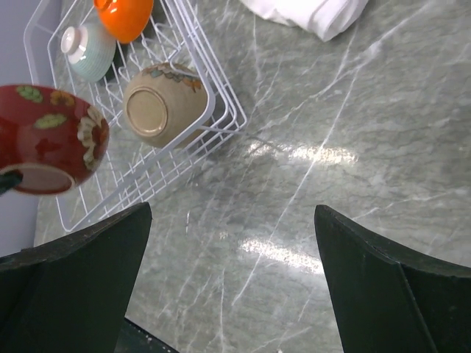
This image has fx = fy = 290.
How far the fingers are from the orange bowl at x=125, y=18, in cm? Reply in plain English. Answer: The separation between the fingertips and the orange bowl at x=125, y=18 measures 44.9 cm.
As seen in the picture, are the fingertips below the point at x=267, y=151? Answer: Yes.
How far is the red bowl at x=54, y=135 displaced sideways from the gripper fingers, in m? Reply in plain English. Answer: In the left-right direction, the red bowl at x=54, y=135 is displaced from the claw by 0.151 m left.
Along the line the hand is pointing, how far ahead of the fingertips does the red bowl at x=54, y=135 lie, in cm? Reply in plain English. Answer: The remaining forward travel before the fingers are even with the red bowl at x=54, y=135 is 9.6 cm.
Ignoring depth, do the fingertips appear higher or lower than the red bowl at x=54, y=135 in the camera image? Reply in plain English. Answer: In the camera image, the fingertips appear lower than the red bowl at x=54, y=135.
